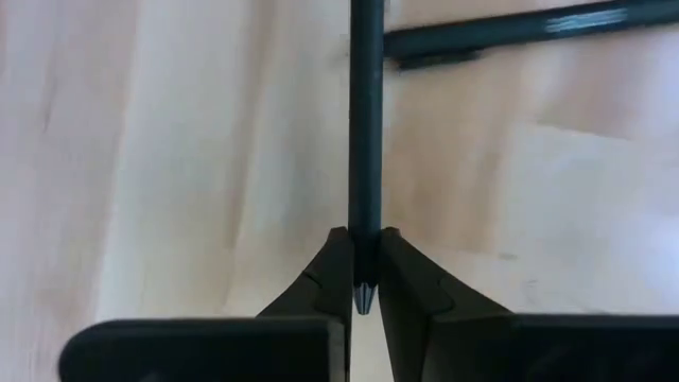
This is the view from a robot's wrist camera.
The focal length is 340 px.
Prompt: how far away is point (606, 210) from the camera in this shot
Response: Around 12.9 cm

Prompt: how far away is point (545, 302) from the camera in this shot
Response: Around 13.1 cm

Prompt: how far away is the pen at (366, 127) from the camera in this shot
Response: Around 9.9 cm

Prompt: how far away is point (299, 133) from the camera in this shot
Response: Around 12.8 cm

Prompt: how far away is point (584, 94) from the camera in this shot
Response: Around 12.7 cm

Prompt: how far away is point (538, 150) from the camera in this shot
Response: Around 12.8 cm

